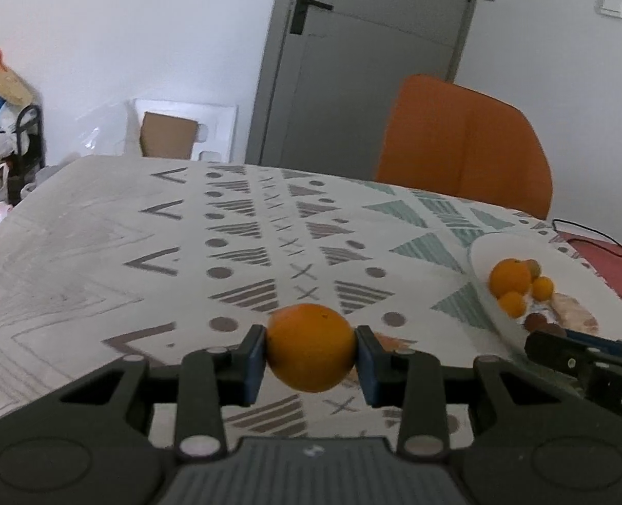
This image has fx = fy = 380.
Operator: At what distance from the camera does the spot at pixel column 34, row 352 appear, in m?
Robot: 0.17 meters
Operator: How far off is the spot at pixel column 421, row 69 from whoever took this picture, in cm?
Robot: 154 centimeters
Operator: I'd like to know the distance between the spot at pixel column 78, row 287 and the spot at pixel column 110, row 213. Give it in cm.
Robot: 11 centimeters
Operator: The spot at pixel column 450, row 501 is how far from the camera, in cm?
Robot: 5 centimeters
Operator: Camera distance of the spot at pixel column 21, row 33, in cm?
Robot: 111 centimeters
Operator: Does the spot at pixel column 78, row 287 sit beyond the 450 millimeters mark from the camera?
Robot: no
